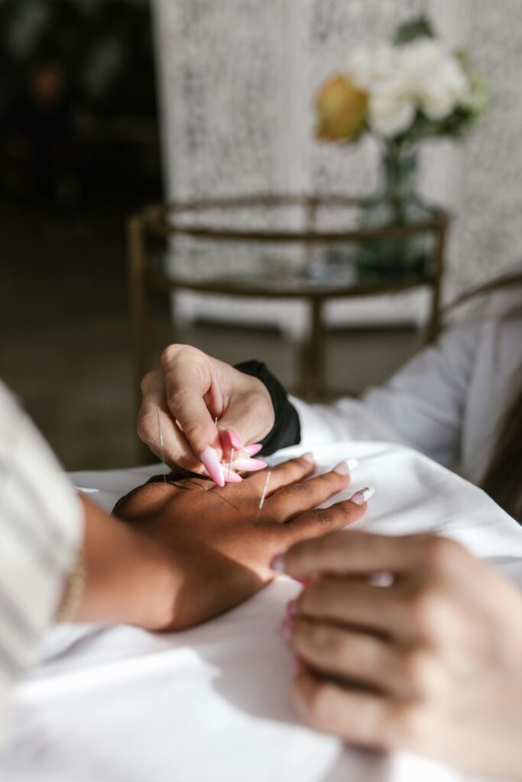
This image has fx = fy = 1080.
The longest measurement of the acupuncture needle at pixel (x=161, y=445) is around 65 mm.
Physically, the glass vase is about 216 mm in length.
The distance between the camera and the gold bracelet comes out to 671 mm.
The longest visible dimension of the flower bouquet is 377 mm.
A grasp on the glass vase requires a jaw opening of about 119 mm.
The estimated depth of the glass vase from the camera is 1744 mm.
The distance from the camera to the flower bouquet is 1602 mm.
